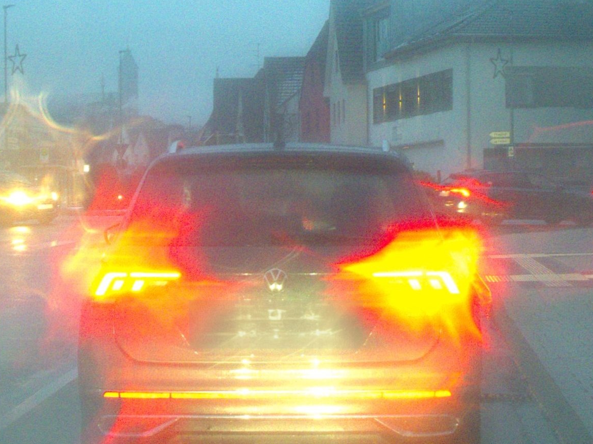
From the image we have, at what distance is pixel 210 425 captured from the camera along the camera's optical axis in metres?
7.15

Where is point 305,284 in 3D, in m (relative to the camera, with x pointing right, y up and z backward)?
(0.04, -0.25, -7.23)

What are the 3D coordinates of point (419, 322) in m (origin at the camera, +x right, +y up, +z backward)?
(0.51, -0.41, -7.20)

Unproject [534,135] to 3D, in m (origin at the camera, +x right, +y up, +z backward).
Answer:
(9.90, 3.59, -73.13)

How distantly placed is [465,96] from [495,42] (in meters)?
2.61

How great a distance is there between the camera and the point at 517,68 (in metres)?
72.9

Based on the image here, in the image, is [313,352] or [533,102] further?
[533,102]

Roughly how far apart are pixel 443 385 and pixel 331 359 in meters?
0.47

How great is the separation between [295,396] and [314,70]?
1.32 metres

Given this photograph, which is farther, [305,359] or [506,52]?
[506,52]

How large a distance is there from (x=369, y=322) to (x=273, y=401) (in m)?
0.51

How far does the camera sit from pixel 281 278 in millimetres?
7216

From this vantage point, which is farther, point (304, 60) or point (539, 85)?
point (539, 85)

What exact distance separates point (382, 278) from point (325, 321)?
30cm

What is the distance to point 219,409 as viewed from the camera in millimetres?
7105

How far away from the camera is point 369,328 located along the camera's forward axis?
7.21 m

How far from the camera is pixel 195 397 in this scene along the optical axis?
7165 millimetres

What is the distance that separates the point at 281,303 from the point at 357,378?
1.44 feet

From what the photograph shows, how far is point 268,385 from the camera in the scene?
23.6 feet

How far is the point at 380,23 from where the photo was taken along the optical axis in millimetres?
7278

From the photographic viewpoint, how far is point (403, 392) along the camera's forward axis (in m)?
7.17
